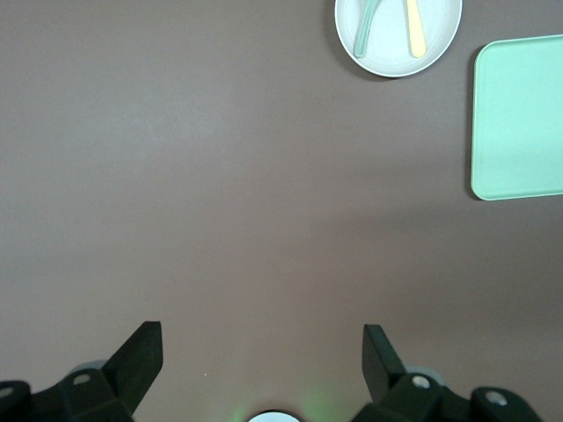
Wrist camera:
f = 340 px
Measured in 3D, the distance from the plate at (387, 45) to the tray at (519, 115) is 0.260 m.
The camera is separated from the plate at (387, 45) by 0.561 m.
Looking at the tray at (519, 115) and the point at (91, 381), the camera sits closer to the point at (91, 381).
The camera's distance to the point at (427, 383) comes out to 0.103 m.
